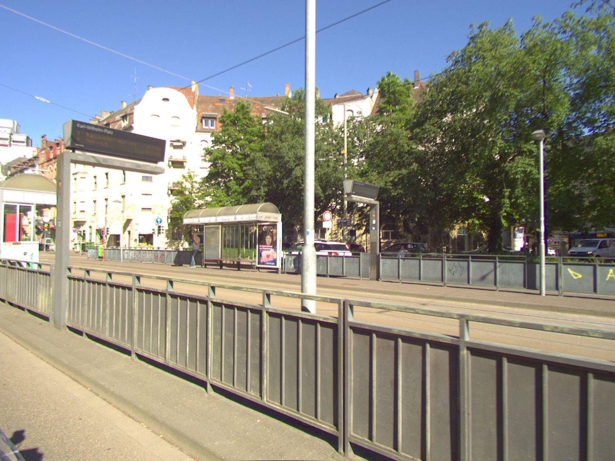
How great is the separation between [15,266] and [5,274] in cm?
66

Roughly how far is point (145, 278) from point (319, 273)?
7.48 meters

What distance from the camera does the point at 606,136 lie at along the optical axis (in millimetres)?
15713

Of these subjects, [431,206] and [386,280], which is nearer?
[386,280]

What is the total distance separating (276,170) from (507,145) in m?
17.8

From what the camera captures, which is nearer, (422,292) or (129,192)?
(422,292)

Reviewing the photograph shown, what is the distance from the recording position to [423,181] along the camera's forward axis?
20.9 meters

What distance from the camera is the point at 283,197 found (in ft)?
104

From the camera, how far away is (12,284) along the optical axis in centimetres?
742

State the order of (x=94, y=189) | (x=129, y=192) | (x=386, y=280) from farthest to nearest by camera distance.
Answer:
(x=94, y=189), (x=129, y=192), (x=386, y=280)

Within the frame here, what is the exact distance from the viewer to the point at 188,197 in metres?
47.3

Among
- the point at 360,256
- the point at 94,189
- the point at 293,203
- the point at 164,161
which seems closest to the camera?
the point at 164,161

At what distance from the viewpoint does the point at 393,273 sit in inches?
503

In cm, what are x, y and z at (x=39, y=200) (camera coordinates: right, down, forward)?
(-667, -72, 913)

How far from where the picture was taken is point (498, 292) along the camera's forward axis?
10864mm

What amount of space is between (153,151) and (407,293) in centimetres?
730

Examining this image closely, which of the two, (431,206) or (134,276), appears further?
(431,206)

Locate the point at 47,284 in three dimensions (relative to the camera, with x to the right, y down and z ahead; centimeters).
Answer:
(-432, 87, 610)

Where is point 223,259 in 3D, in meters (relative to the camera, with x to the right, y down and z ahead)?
(-4.10, 1.34, 18.42)

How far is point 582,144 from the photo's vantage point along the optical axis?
55.6 feet

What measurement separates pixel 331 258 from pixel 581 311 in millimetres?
7752

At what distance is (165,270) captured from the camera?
18408 mm

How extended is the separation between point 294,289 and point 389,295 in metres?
3.15
